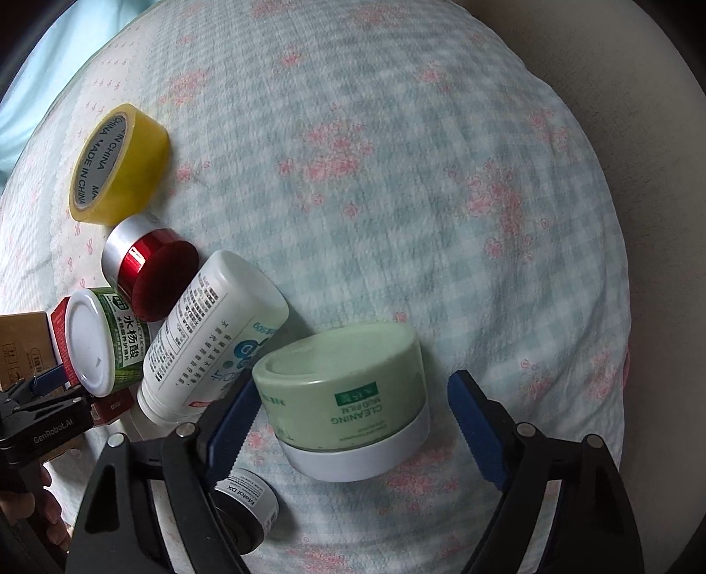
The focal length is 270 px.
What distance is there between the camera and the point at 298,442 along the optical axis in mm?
83

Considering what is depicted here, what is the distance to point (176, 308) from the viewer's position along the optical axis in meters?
0.10

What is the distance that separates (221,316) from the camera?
100 mm

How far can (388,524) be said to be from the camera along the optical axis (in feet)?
0.43

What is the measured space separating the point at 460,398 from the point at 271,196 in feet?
0.44

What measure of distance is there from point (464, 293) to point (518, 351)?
4.6cm

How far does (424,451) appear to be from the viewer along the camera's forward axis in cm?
13.3

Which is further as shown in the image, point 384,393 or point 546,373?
point 546,373

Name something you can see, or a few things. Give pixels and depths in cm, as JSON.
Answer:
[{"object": "white bottle", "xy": [212, 331], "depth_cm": 10.1}, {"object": "pale green jar", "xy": [349, 398], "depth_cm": 7.8}, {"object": "small black-capped jar", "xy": [247, 504], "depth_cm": 11.7}]

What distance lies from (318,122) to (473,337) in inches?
5.71

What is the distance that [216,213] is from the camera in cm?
13.7

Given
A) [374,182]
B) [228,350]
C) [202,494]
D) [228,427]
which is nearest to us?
[202,494]

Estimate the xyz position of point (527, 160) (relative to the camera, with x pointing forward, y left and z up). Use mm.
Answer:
(122, -104, 84)

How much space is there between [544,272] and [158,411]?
0.23 meters

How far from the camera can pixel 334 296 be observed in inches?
5.28

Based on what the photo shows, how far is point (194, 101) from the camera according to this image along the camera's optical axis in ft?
0.44

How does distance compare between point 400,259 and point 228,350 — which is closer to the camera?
point 228,350

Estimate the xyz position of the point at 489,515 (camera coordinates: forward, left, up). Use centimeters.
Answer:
(12.9, -9.6, -15.3)
